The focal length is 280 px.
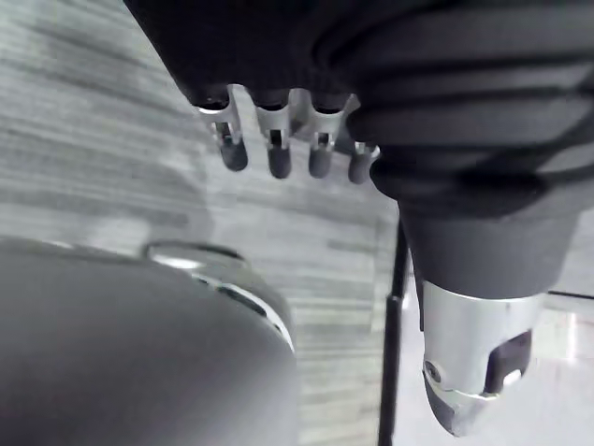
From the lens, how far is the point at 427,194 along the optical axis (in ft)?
0.21

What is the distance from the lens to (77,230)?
507mm

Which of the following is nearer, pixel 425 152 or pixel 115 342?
pixel 425 152

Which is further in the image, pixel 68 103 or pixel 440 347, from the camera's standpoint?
pixel 68 103

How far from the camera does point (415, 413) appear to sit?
71.9 cm

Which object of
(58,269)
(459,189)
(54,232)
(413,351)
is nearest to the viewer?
(459,189)

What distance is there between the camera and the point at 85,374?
0.276 ft

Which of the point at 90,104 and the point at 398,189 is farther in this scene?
the point at 90,104

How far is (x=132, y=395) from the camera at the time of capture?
8.7 centimetres

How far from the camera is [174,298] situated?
0.12 meters

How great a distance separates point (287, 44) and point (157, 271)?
11.1cm

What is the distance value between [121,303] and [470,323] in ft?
0.38

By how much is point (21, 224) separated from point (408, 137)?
633 millimetres

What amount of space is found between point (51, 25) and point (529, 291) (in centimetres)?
75.0

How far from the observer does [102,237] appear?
0.52 metres

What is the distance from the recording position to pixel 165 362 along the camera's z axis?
0.10m

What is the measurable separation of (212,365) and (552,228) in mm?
110

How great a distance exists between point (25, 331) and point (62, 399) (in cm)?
2.5

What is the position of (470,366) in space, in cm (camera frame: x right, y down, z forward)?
(4.9, 4.1, 7.8)

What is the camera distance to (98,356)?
0.09m

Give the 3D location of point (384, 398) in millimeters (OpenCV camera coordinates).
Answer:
(253, 506, 791)

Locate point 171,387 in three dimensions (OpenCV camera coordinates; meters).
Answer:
(-0.041, 0.055, 0.093)

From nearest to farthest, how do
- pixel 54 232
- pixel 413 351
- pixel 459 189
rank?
pixel 459 189
pixel 54 232
pixel 413 351
